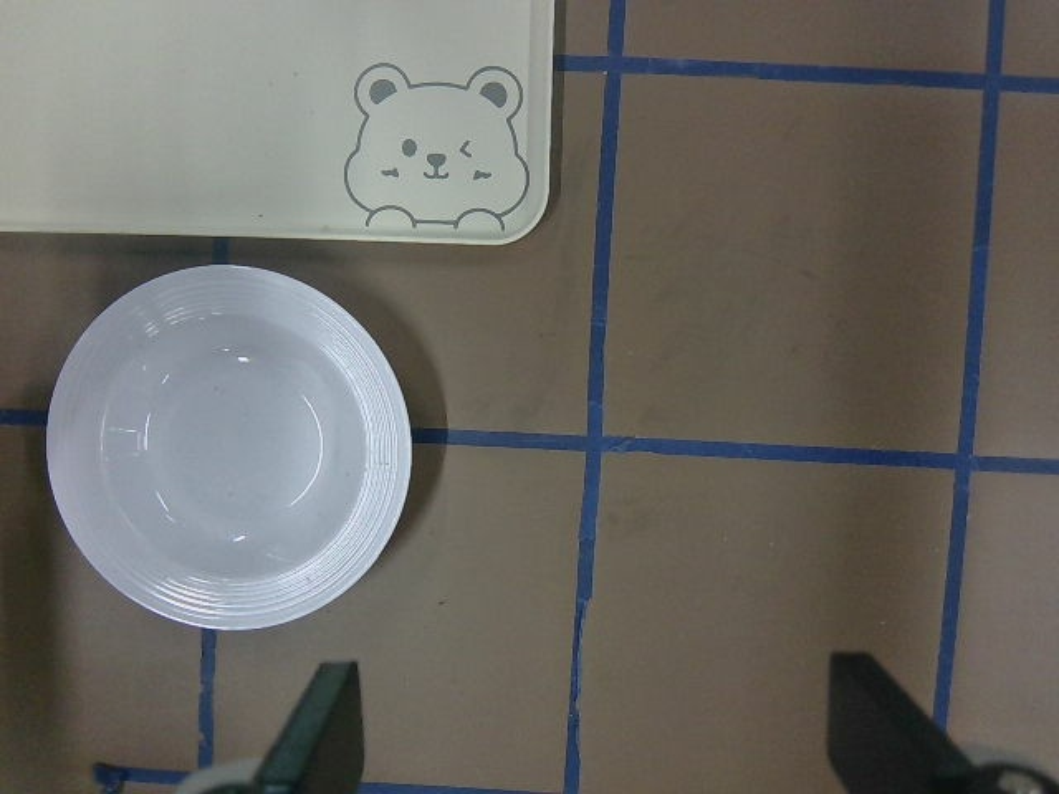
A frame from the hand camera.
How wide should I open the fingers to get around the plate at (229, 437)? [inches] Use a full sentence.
In reality, the plate at (229, 437) is 8.7 in wide.

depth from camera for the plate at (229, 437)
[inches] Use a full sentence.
Relative to the camera, the plate at (229, 437) sits at a depth of 19.5 in.

